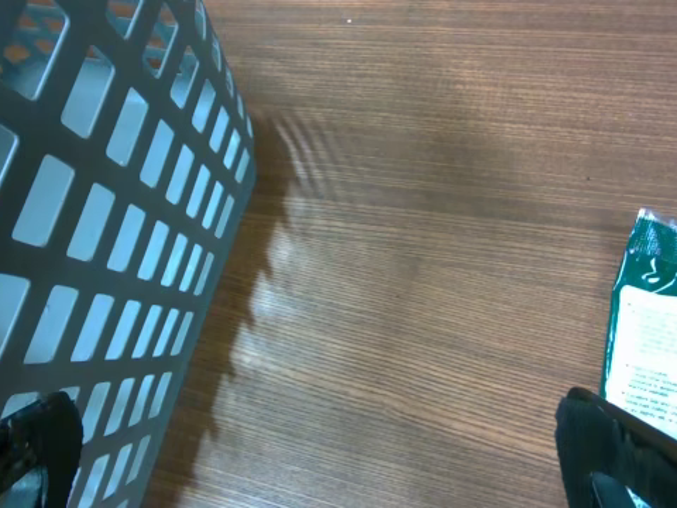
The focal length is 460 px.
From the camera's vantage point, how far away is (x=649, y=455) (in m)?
0.067

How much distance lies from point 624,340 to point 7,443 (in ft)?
0.936

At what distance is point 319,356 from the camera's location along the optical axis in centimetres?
29.8

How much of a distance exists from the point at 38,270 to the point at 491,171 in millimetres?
265

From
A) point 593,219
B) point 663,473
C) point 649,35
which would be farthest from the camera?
point 649,35

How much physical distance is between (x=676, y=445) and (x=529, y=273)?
0.231 meters

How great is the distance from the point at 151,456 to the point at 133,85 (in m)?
0.223

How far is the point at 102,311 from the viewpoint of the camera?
0.180m

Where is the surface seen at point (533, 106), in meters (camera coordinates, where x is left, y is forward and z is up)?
(-0.131, 0.313, 0.100)

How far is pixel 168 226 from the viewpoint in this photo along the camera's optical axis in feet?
0.695

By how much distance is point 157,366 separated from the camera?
0.787 ft

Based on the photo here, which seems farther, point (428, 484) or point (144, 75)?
point (428, 484)

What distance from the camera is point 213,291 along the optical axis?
1.003 feet

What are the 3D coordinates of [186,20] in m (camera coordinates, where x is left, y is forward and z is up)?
(0.063, 0.186, 0.097)

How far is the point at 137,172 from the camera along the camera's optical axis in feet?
0.581

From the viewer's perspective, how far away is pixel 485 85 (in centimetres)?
32.3

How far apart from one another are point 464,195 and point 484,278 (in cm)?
5.7

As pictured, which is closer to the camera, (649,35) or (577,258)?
(577,258)

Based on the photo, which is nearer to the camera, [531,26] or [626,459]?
[626,459]

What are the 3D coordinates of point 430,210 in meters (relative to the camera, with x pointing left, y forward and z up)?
(-0.061, 0.308, 0.029)

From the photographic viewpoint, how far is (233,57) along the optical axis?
14.44 inches

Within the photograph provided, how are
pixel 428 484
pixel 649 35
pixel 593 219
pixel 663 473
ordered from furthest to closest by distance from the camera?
pixel 649 35 > pixel 593 219 > pixel 428 484 > pixel 663 473

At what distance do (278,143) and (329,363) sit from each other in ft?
0.538
